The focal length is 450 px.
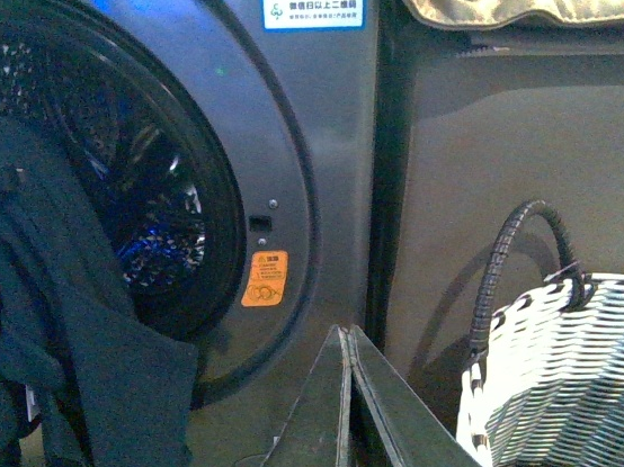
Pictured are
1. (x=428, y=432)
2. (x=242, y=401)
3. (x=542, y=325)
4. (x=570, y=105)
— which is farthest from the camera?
(x=242, y=401)

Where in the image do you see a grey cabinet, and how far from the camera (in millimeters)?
(499, 163), 348 millimeters

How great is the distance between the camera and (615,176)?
345 millimetres

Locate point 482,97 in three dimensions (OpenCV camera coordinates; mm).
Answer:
(123, -98, 327)

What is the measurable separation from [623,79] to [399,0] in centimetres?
16.9

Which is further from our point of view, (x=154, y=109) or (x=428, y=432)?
(x=154, y=109)

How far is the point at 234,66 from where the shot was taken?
1.005 ft

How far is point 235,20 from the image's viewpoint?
290 millimetres

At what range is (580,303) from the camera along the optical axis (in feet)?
1.21

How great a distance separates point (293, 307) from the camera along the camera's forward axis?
417 millimetres

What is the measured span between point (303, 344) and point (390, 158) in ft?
0.65

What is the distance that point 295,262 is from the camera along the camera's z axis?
1.282 feet

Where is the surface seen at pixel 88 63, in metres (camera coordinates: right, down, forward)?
(-0.163, -0.124, 0.320)

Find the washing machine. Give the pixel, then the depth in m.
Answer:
(308, 163), 0.342 m

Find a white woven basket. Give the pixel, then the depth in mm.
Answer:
(567, 378), 430 mm

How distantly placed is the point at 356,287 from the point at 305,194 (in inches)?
4.04

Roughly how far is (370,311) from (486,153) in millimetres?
181

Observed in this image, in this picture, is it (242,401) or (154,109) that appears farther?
(242,401)

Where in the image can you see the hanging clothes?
[50,333]

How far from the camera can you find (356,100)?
31.4 cm

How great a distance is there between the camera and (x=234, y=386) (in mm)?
474
